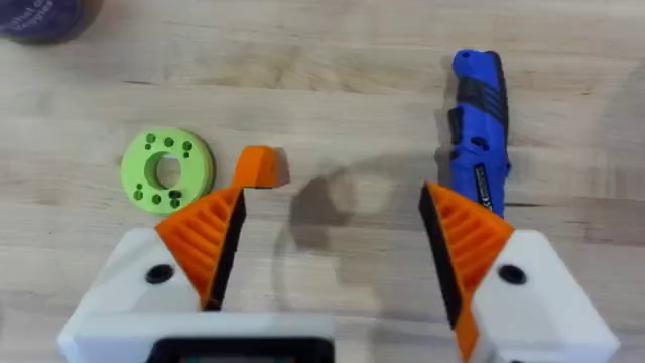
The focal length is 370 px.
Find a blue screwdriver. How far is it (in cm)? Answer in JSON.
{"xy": [479, 111], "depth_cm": 33.8}
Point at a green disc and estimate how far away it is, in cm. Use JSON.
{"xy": [166, 168], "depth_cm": 38.4}
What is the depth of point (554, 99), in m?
0.371
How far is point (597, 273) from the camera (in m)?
0.362
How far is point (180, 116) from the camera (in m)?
0.388
